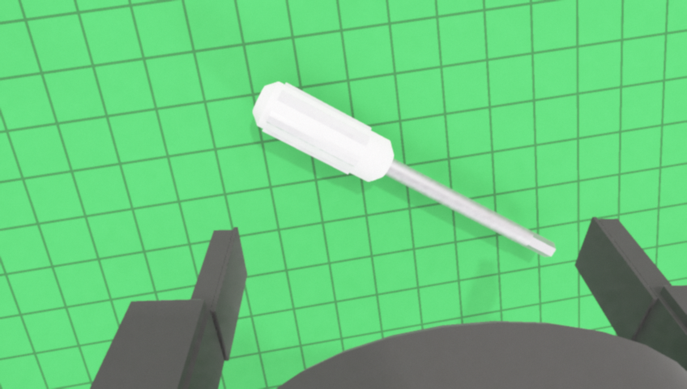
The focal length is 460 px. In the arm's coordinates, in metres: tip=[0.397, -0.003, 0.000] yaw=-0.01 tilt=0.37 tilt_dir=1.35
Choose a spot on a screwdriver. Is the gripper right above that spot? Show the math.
Screwdriver: pixel (368, 156)
Going straight down, the gripper lands at: (386, 205)
Gap right in the picture ≈ -0.008 m
Gap up in the picture ≈ 0.020 m
Picture right, in the arm's axes = (cos(yaw), sin(yaw)) = (cos(-0.01), sin(-0.01)) = (1.000, -0.010)
Picture up, in the arm's axes = (-sin(yaw), cos(yaw)) = (0.010, 1.000)
Move = gap right × picture right + gap up × picture up = -0.008 × (1.000, -0.010) + 0.020 × (0.010, 1.000) = (-0.008, 0.020) m
Goal = tip + move = (0.397, -0.003) + (-0.008, 0.020) = (0.389, 0.017) m
Distance to move = √((-0.008)² + 0.020²) = 0.022 m
Lined up (within 0.02 m)? 0.022 ≥ 0.02, so no
